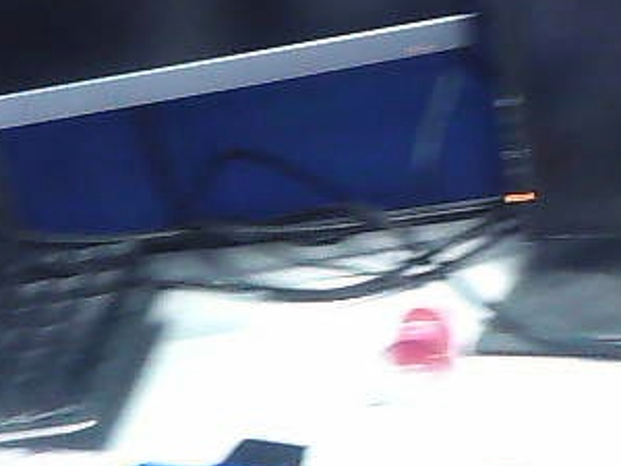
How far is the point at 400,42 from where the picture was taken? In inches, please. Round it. 18
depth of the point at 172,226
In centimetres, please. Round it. 62
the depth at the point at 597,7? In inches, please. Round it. 15
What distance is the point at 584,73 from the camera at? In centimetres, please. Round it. 41
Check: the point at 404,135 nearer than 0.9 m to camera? yes
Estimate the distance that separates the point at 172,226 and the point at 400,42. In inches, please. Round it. 9
